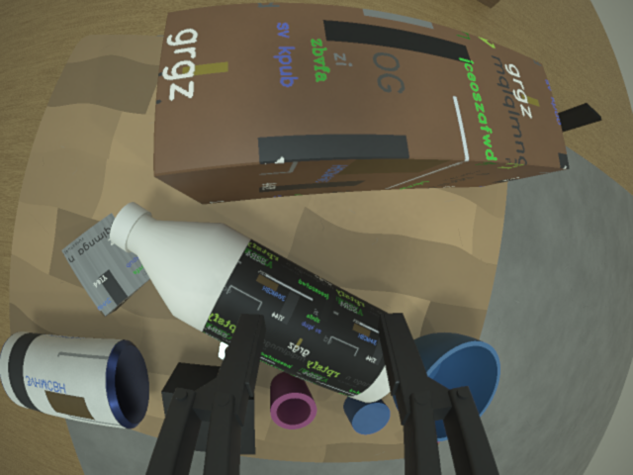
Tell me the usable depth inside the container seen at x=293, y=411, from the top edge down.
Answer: 0.035 meters
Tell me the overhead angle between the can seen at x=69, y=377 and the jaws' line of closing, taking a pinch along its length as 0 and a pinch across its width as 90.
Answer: 3 deg
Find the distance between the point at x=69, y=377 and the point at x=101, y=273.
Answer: 0.080 meters
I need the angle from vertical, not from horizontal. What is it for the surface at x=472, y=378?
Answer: 10 deg
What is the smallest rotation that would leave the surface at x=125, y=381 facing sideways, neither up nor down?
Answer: 0 deg
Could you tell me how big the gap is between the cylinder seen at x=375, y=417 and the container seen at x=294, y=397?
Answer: 0.037 meters
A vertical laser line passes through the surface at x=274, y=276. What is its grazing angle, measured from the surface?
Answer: 48 deg
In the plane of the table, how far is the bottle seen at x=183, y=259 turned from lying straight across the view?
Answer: 29 deg
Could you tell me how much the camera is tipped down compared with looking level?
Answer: 79 deg
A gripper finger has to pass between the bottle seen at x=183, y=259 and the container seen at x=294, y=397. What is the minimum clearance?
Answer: 0.011 meters
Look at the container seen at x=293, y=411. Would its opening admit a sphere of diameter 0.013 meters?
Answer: yes
